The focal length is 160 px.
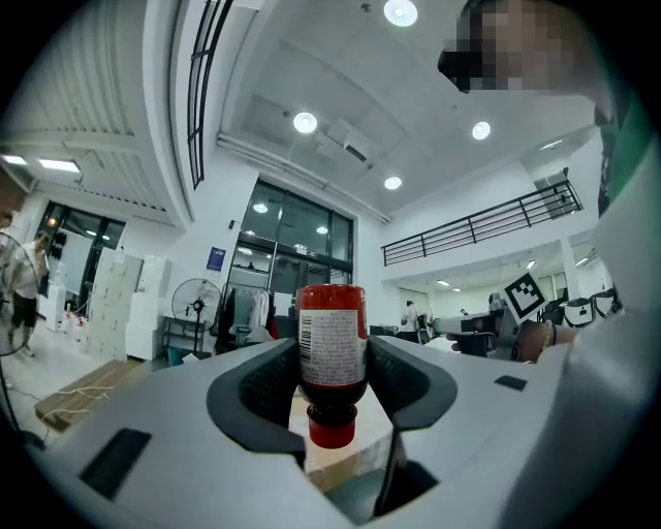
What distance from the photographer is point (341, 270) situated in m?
5.311

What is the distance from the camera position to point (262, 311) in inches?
114.47

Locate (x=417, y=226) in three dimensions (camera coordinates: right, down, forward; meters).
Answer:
(3.204, -1.328, 5.214)

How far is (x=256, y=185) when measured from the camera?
404.3 centimetres

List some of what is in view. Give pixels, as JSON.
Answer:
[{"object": "bottle", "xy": [331, 352]}]

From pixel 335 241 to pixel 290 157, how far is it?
3155mm

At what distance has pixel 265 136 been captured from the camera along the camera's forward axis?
3.832m

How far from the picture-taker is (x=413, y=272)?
4.976 m

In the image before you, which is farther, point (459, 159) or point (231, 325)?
point (459, 159)

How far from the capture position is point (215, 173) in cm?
302.5

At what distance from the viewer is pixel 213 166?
300.3cm

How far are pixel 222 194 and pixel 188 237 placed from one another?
1275 mm

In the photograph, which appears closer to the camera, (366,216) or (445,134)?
(445,134)

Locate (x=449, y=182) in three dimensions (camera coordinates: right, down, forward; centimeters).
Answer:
(442.6, -299.3, 457.4)

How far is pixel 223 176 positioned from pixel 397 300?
7364 millimetres

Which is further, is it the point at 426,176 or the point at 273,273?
the point at 426,176

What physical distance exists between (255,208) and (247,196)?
49.3cm

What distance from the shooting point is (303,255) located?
14.427 feet
